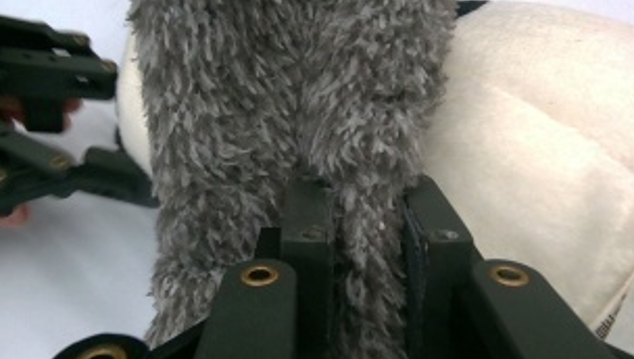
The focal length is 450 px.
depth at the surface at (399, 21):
8.7 cm
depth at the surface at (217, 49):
9.1 cm
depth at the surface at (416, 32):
8.8 cm
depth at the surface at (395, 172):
8.6 cm
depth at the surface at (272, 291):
6.6 cm
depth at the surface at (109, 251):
25.3 cm
